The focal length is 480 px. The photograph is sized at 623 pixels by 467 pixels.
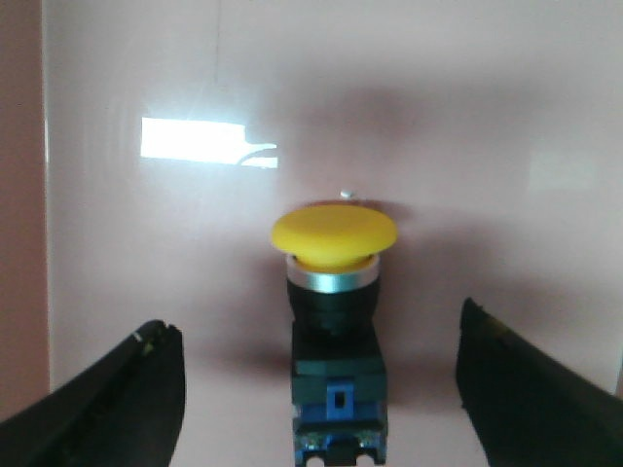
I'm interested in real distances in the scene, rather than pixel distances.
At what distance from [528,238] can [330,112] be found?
8.6 cm

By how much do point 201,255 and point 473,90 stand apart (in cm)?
11.3

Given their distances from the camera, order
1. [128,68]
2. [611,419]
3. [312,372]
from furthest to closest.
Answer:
[128,68] > [312,372] > [611,419]

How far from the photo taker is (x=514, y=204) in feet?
0.576

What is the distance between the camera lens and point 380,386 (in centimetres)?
14.6

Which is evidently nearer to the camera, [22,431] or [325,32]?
[22,431]

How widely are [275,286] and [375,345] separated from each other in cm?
4.8

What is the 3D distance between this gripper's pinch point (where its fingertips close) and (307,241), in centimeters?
3.3

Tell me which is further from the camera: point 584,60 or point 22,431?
point 584,60

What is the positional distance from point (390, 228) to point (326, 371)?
4.7cm

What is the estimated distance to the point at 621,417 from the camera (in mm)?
71

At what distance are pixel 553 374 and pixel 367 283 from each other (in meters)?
0.064

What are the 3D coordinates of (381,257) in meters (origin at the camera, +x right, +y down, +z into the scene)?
(0.027, 0.013, 0.178)

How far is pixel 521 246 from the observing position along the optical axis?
0.178 meters

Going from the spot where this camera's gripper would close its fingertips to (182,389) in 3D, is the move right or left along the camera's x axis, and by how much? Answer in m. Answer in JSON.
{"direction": "left", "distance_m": 0.033}

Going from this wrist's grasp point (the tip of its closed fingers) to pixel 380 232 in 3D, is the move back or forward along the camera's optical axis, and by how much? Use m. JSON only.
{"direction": "forward", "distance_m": 0.023}

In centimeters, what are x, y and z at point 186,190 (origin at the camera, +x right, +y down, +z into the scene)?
(-4.4, -1.1, 17.2)

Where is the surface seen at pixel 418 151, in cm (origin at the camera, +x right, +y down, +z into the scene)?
(3.9, -2.5, 17.1)

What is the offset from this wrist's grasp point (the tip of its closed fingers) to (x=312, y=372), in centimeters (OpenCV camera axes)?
(-0.2, 1.3, 2.8)

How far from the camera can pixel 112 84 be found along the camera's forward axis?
165 millimetres

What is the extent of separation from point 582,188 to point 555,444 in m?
0.127

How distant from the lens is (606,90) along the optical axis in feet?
0.554

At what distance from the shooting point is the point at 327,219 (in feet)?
0.477

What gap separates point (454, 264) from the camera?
0.179m

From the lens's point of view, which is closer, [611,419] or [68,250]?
[611,419]

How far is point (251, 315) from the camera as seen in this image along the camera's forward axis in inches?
7.13

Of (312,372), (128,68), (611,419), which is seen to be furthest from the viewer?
(128,68)
